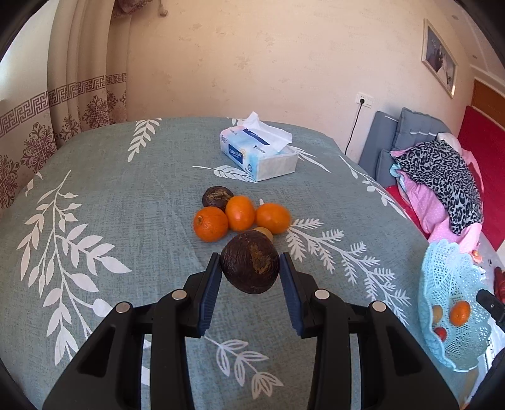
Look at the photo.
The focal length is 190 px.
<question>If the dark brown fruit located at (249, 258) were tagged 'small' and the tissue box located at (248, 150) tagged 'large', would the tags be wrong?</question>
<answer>no</answer>
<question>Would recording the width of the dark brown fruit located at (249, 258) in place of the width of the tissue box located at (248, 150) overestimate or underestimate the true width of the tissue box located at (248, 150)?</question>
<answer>underestimate</answer>
